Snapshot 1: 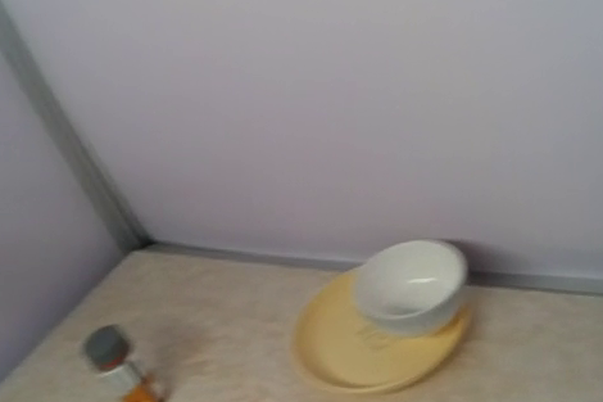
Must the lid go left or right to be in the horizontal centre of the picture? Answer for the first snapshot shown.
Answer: right
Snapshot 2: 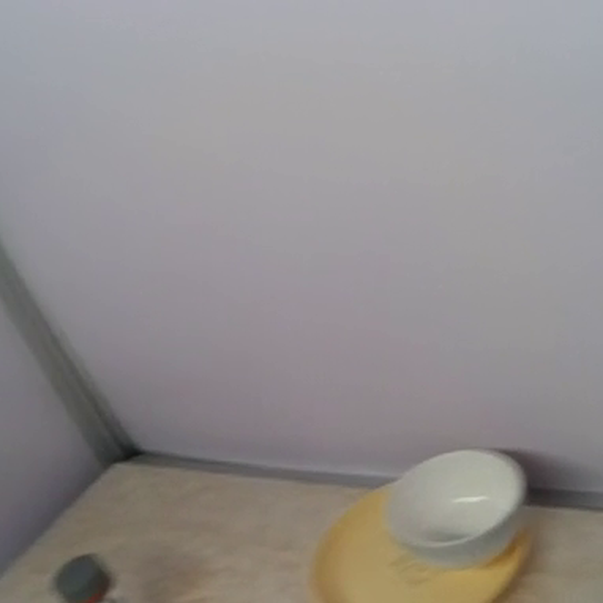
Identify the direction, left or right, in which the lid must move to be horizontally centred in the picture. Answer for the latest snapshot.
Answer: right
